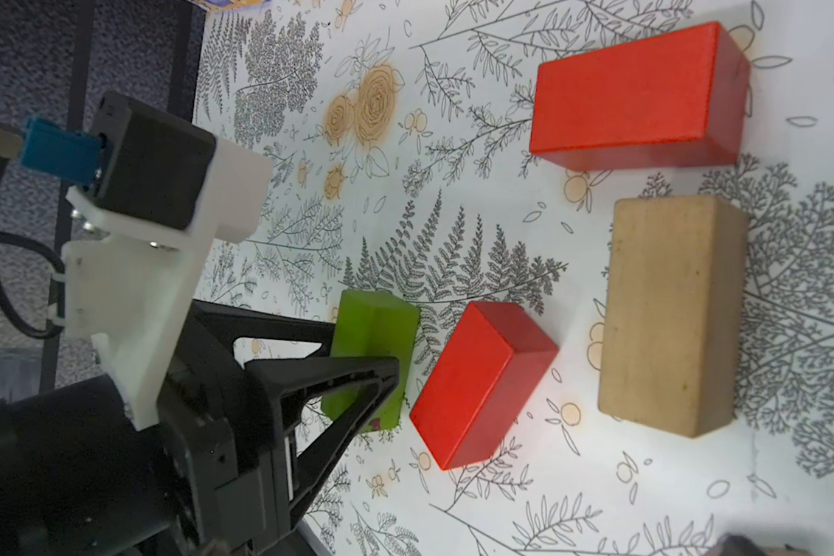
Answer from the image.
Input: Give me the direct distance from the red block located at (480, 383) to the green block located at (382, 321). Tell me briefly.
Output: 7.2 centimeters or so.
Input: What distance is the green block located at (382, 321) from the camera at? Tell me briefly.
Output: Depth: 23.4 centimeters.
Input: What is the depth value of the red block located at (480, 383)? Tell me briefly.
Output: It's 18.1 centimeters away.
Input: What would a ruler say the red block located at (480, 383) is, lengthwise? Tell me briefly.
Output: I make the red block located at (480, 383) about 6.4 centimeters.
